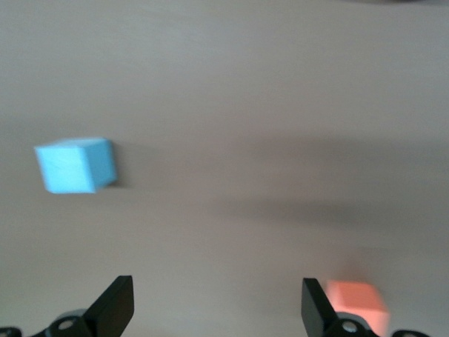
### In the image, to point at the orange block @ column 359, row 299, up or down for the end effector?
down

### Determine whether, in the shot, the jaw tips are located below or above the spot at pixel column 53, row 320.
above

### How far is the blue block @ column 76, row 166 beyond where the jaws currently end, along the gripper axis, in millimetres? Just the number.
204

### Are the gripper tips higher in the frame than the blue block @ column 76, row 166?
no

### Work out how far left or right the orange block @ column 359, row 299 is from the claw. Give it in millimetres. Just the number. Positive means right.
187

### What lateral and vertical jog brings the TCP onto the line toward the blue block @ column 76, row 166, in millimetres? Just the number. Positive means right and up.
-192, 53

